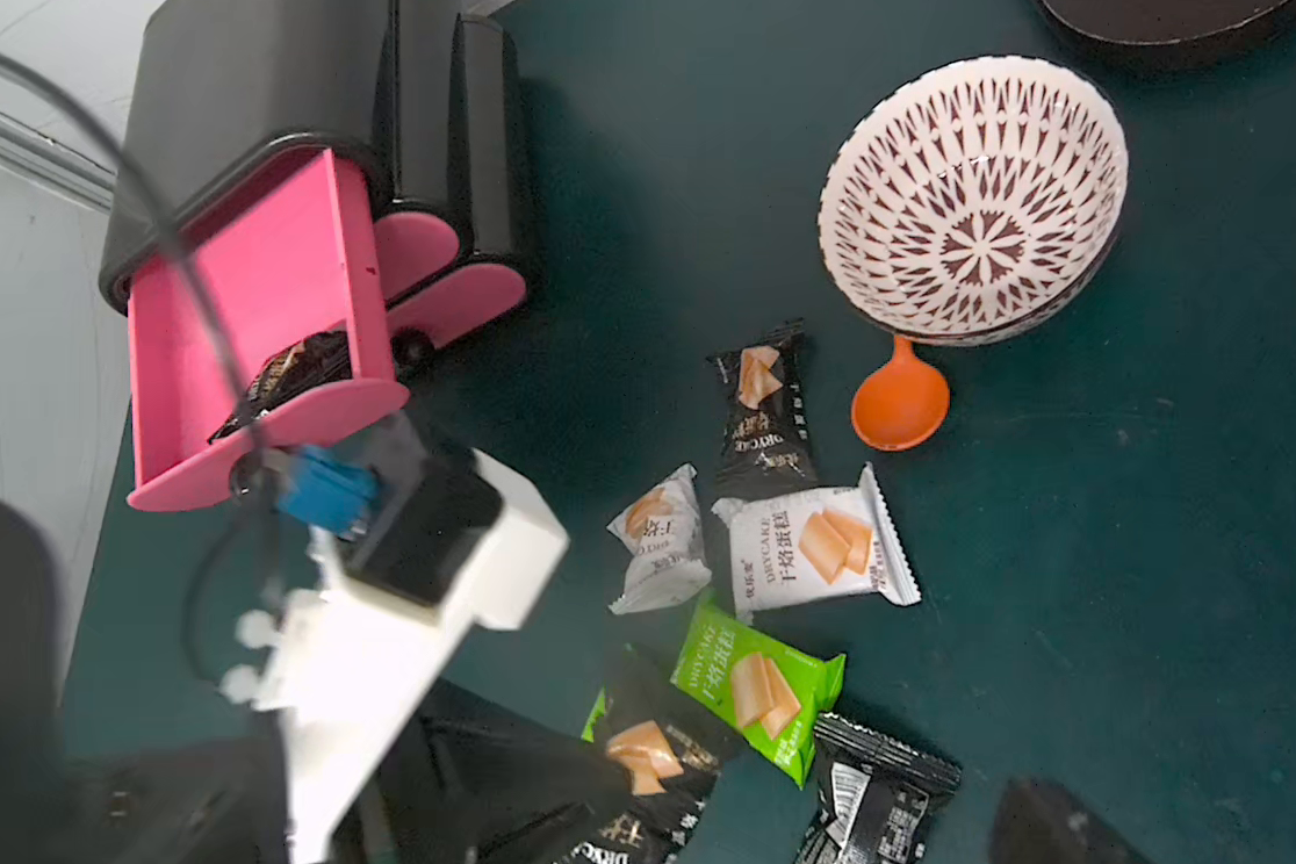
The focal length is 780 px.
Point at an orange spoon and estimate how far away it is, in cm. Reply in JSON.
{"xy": [899, 407], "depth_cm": 35.0}
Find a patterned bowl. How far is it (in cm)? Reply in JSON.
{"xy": [976, 185], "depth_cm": 34.6}
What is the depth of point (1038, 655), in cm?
29.6
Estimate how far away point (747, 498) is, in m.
0.38
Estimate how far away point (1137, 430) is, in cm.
30.4
